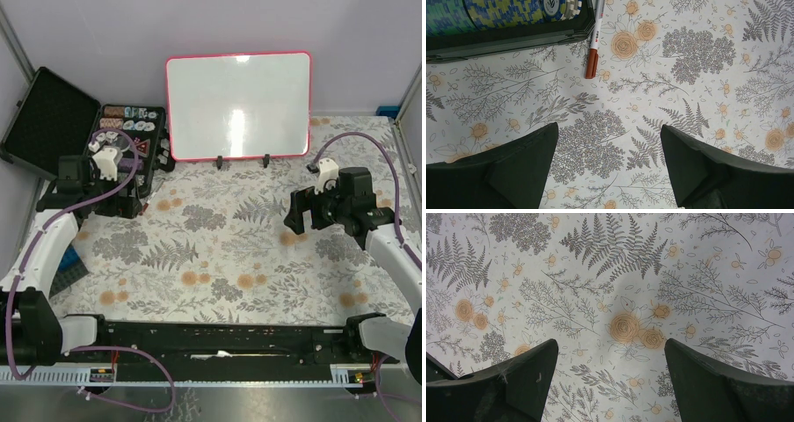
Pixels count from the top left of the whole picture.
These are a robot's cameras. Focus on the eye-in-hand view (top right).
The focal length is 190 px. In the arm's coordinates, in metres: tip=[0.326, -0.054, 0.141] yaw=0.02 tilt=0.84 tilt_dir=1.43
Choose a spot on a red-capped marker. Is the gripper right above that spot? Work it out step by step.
Red-capped marker: pixel (595, 41)
Where the gripper would land: (593, 114)
Error right in the image ≈ 0.001 m
Error up in the image ≈ 0.103 m
Image right, in the arm's axes = (cos(yaw), sin(yaw)) = (cos(0.02), sin(0.02)) = (1.000, 0.020)
Image up, in the arm's axes = (-sin(yaw), cos(yaw)) = (-0.020, 1.000)
Move = error right × image right + error up × image up = 0.001 × (1.000, 0.020) + 0.103 × (-0.020, 1.000) = (-0.001, 0.103) m
New position = tip + move = (0.326, -0.054) + (-0.001, 0.103) = (0.325, 0.049) m
Distance to move = √((-0.001)² + 0.103²) = 0.103 m
Lined up (within 0.02 m)? 0.103 ≥ 0.02, so no
